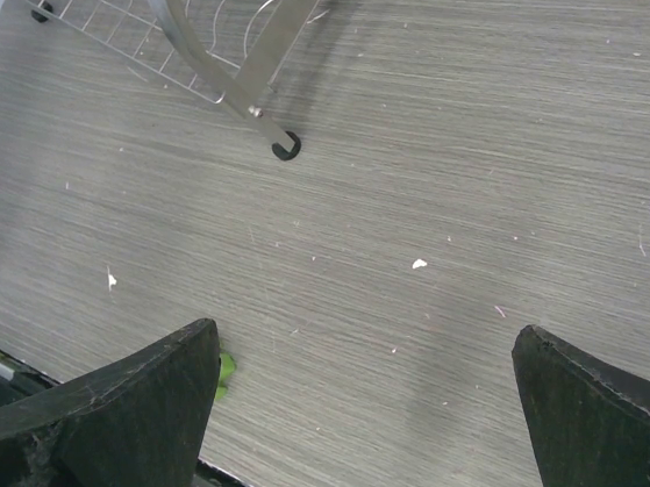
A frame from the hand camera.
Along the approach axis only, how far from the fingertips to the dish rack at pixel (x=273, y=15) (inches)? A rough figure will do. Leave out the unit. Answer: 11
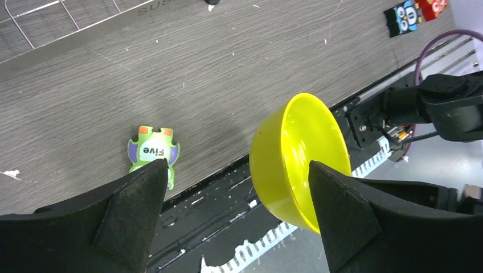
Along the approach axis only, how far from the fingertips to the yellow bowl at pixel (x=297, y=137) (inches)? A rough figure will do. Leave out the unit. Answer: 3
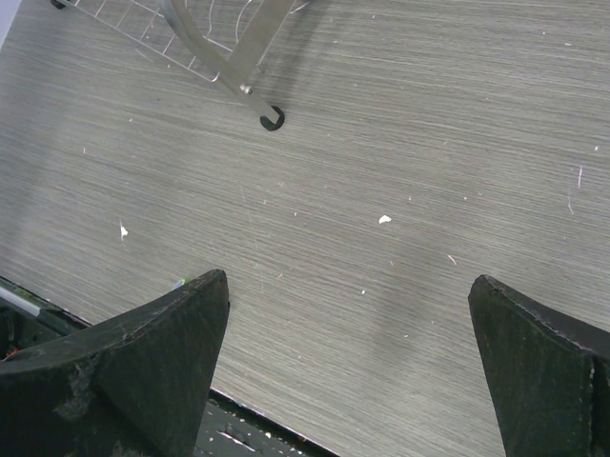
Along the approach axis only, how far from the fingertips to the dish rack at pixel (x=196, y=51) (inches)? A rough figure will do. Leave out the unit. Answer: 8
